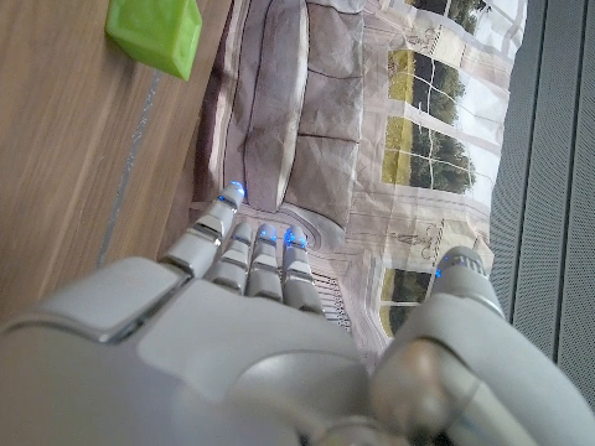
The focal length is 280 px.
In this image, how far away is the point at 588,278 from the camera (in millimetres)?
1128

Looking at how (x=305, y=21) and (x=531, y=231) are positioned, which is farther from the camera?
(x=531, y=231)

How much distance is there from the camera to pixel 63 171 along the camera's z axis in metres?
0.21

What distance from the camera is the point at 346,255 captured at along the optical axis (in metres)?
0.67

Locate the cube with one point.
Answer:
[154, 34]

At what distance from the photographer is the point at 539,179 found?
4.675 feet

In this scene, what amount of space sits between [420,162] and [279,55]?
16.35 inches

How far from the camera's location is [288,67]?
68.1cm

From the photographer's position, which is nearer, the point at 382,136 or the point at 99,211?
the point at 99,211

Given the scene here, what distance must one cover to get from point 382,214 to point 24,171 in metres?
0.61

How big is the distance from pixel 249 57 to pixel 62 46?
21.32 inches

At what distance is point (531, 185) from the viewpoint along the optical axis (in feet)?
4.78

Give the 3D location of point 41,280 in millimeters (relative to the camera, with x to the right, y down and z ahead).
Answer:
(-198, 41, 211)

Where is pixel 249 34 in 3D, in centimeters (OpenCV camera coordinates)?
(-11.3, -41.4, 67.1)

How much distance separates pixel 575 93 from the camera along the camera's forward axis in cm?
138.6

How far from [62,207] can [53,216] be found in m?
0.01

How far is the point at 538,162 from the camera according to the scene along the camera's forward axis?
1456mm

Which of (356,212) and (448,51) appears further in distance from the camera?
(448,51)
